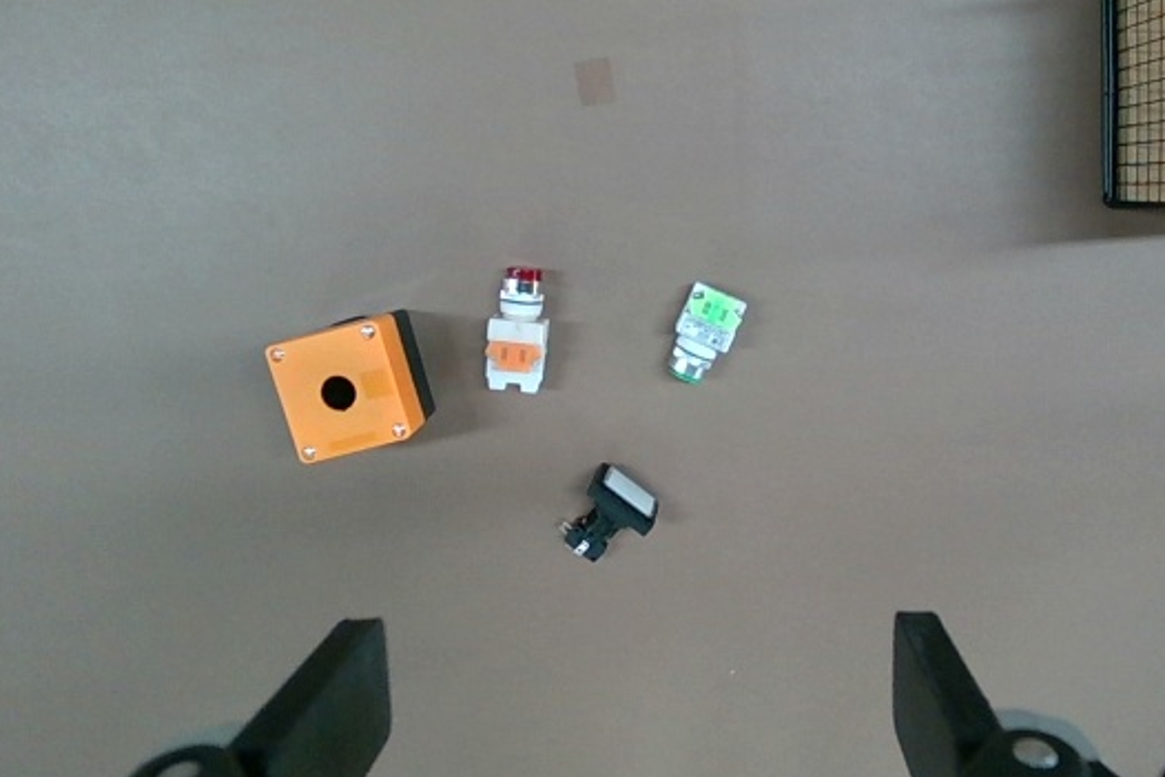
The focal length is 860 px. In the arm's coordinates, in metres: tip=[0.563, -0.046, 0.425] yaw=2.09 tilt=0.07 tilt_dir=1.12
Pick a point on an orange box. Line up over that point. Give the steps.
Orange box: at (351, 379)
Spot straight below the gripper: (661, 311)
Error right in the picture ≈ -0.191 m
Error up in the picture ≈ -0.027 m
Picture right, in the arm's axes = (cos(yaw), sin(yaw)) = (cos(2.09), sin(2.09)) = (-0.496, 0.868)
Picture up, in the arm's axes = (-sin(yaw), cos(yaw)) = (-0.868, -0.496)
Move = error right × picture right + error up × picture up = -0.191 × (-0.496, 0.868) + (-0.027) × (-0.868, -0.496) = (0.118, -0.152) m
Goal = tip + move = (0.563, -0.046) + (0.118, -0.152) = (0.681, -0.198) m
Distance to move = √(0.118² + (-0.152)²) = 0.192 m
Lined up to begin with (within 0.02 m)? 0.192 ≥ 0.02, so no
